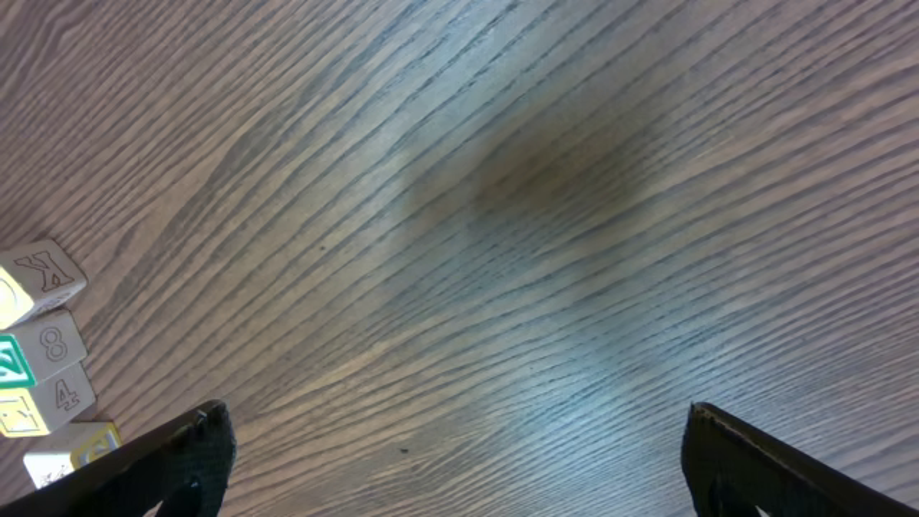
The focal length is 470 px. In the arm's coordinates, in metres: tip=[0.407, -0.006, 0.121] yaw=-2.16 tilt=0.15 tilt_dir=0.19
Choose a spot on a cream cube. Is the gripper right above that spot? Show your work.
Cream cube: pixel (43, 279)
Where the gripper would land: (485, 243)
Gap right in the image: about -0.221 m
Gap up in the image: about -0.022 m
Image right, in the arm's axes = (cos(yaw), sin(yaw)) = (cos(-2.16), sin(-2.16)) = (-0.556, -0.831)
Image up, in the arm's axes = (-sin(yaw), cos(yaw)) = (0.831, -0.556)
Move = gap right * image right + gap up * image up = -0.221 * (-0.556, -0.831) + (-0.022) * (0.831, -0.556) = (0.105, 0.196) m
Target = tip + move = (0.407, -0.006) + (0.105, 0.196) = (0.512, 0.190) m
Distance to move = sqrt(0.105^2 + 0.196^2) = 0.222 m
Lined up (within 0.02 m)? 0.222 >= 0.02, so no
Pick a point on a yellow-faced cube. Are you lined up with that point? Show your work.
Yellow-faced cube: pixel (43, 407)
Where the gripper would land: (485, 243)
Gap right in the image: about -0.233 m
Gap up in the image: about -0.093 m
Image right, in the arm's axes = (cos(yaw), sin(yaw)) = (cos(-2.16), sin(-2.16)) = (-0.556, -0.831)
Image up, in the arm's axes = (-sin(yaw), cos(yaw)) = (0.831, -0.556)
Move = gap right * image right + gap up * image up = -0.233 * (-0.556, -0.831) + (-0.093) * (0.831, -0.556) = (0.052, 0.245) m
Target = tip + move = (0.407, -0.006) + (0.052, 0.245) = (0.459, 0.239) m
Distance to move = sqrt(0.052^2 + 0.245^2) = 0.250 m
Lined up (within 0.02 m)? 0.250 >= 0.02, so no
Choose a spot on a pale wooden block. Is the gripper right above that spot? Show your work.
Pale wooden block: pixel (43, 346)
Where the gripper would land: (485, 243)
Gap right in the image: about -0.232 m
Gap up in the image: about -0.061 m
Image right, in the arm's axes = (cos(yaw), sin(yaw)) = (cos(-2.16), sin(-2.16)) = (-0.556, -0.831)
Image up, in the arm's axes = (-sin(yaw), cos(yaw)) = (0.831, -0.556)
Move = gap right * image right + gap up * image up = -0.232 * (-0.556, -0.831) + (-0.061) * (0.831, -0.556) = (0.078, 0.227) m
Target = tip + move = (0.407, -0.006) + (0.078, 0.227) = (0.485, 0.221) m
Distance to move = sqrt(0.078^2 + 0.227^2) = 0.240 m
Lined up (within 0.02 m)? 0.240 >= 0.02, so no
